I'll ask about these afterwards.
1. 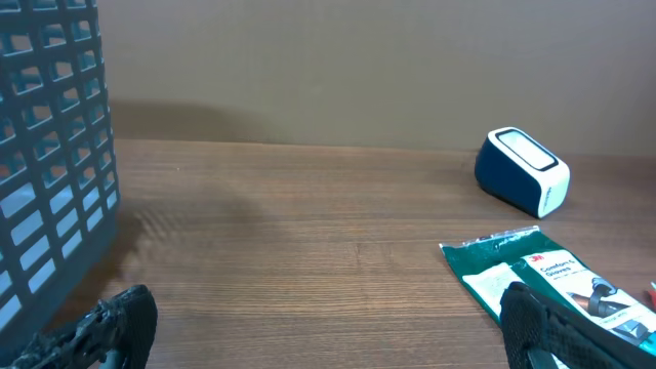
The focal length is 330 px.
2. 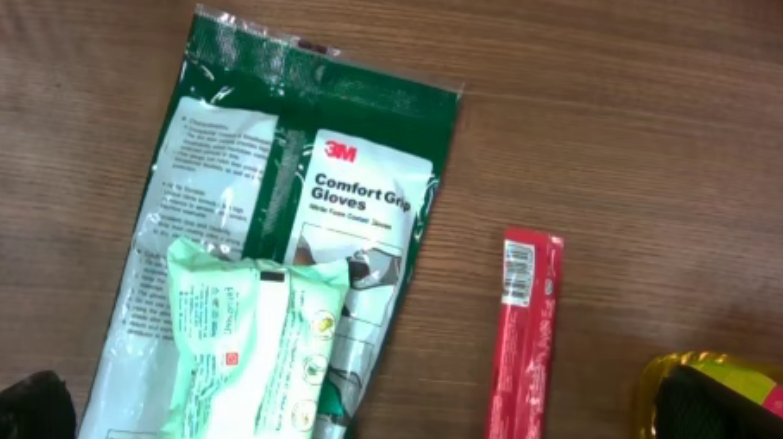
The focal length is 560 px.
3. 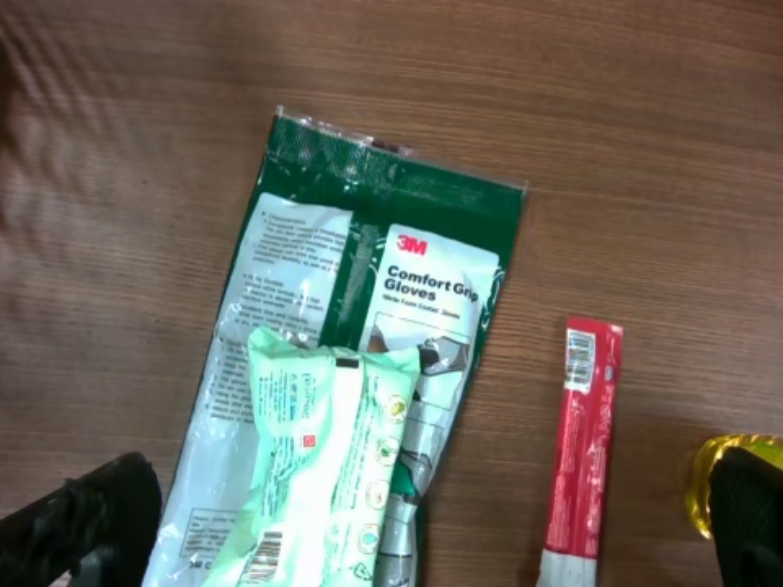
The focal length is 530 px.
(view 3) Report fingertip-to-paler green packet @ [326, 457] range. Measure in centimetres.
Straight-line range from the fingertips to the paler green packet @ [326, 457]: 15.3 centimeters.
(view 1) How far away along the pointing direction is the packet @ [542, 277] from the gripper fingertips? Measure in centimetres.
Along the tool axis, the packet @ [542, 277] sits beyond the tool tip by 18.7 centimeters.
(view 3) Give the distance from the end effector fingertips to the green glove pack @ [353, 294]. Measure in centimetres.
The distance from the fingertips to the green glove pack @ [353, 294] is 18.2 centimeters.
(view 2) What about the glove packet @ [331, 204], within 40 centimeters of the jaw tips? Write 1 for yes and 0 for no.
1
